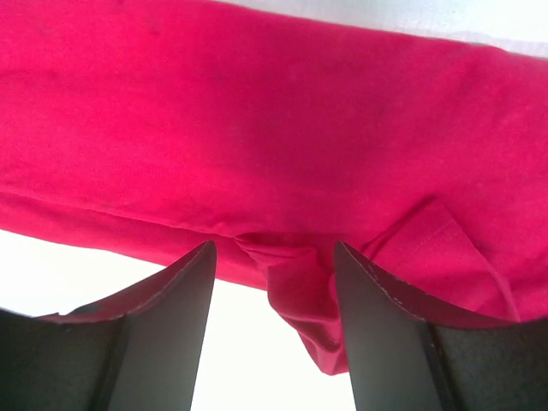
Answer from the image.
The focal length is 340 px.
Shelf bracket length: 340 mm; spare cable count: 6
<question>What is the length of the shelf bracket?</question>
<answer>340 mm</answer>
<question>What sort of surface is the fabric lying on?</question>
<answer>A plain white surface</answer>
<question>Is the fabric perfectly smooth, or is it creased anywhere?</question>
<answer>It is mostly smooth but creased and bunched up near the gripper.</answer>
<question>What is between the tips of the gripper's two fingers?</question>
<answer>A bunched-up bit of red fabric is between the fingertips.</answer>
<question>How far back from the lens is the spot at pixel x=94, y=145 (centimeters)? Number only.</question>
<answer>20</answer>
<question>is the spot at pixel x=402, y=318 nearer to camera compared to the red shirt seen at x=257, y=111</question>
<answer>Yes</answer>
